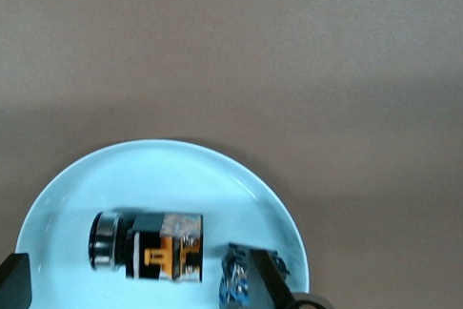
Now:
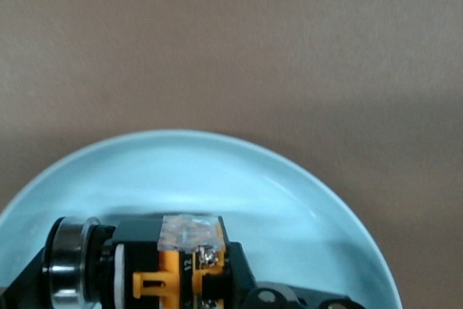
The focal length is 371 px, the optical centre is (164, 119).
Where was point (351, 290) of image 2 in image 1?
[278, 247]
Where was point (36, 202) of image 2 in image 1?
[63, 186]
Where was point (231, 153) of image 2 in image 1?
[199, 154]
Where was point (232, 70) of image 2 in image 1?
[202, 95]
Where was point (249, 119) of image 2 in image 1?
[213, 130]
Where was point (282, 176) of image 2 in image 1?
[233, 171]
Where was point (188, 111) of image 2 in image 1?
[170, 123]
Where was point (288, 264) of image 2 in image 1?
[237, 230]
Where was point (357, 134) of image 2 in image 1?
[288, 142]
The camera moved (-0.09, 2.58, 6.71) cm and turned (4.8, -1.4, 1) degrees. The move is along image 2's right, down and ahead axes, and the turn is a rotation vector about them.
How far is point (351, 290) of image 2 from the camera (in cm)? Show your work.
Same point in image 1: (278, 247)
Lens distortion: small
Without the rotation = (278, 247) rotated by (-4.8, 1.4, -1) degrees = (295, 282)
Parallax in x = 295 - 351 = -56 px
Pixels from centre = 295 - 164 = 131 px
Depth = (focal length × move right - pixels from centre × move ahead) / parallax = (371 × (-0.09) - 131 × 6.71) / (-56) = (-33.39 - 879.01) / (-56) = -912.4 / (-56) = 16.3 cm
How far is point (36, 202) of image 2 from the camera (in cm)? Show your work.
Same point in image 1: (63, 186)
Lens distortion: small
Without the rotation = (63, 186) rotated by (-4.8, 1.4, -1) degrees = (72, 220)
Parallax in x = 72 - 36 = 36 px
Pixels from centre = 72 - 164 = -92 px
Depth = (focal length × move right - pixels from centre × move ahead) / parallax = (371 × (-0.09) - (-92) × 6.71) / 36 = (-33.39 - (-617.32)) / 36 = 583.93 / 36 = 16.2 cm
